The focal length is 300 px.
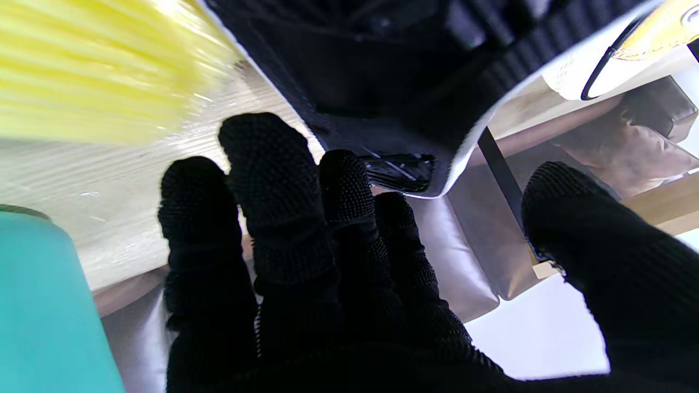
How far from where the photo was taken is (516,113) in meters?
0.333

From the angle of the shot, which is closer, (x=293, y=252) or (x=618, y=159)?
(x=293, y=252)

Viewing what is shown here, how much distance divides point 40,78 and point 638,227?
0.129 meters

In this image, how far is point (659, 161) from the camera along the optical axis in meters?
0.467

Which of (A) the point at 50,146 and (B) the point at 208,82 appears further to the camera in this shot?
(A) the point at 50,146

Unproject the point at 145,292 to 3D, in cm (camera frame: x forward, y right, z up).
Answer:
(39.2, -28.0, -13.1)

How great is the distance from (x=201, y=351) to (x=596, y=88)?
0.766ft

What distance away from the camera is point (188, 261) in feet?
0.283

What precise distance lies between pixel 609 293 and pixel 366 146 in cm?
7.2

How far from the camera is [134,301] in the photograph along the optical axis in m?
0.387

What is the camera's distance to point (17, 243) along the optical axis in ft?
0.440

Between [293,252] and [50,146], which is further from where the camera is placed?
[50,146]

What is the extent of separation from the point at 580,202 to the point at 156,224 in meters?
0.262

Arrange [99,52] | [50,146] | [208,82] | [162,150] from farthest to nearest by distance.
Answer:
[162,150] → [50,146] → [208,82] → [99,52]

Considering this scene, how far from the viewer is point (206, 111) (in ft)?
0.421

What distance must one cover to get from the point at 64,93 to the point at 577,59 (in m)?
0.215

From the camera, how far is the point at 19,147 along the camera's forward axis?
0.104 metres

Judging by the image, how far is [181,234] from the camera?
8.5 centimetres

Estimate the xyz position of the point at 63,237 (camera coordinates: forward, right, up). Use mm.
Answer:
(156, -155, -23)

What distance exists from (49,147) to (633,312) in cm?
18.1

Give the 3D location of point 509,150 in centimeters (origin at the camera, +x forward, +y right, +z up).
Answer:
(46.1, 23.6, 6.7)

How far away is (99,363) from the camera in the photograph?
145mm

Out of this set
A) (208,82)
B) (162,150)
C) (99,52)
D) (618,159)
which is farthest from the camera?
(618,159)
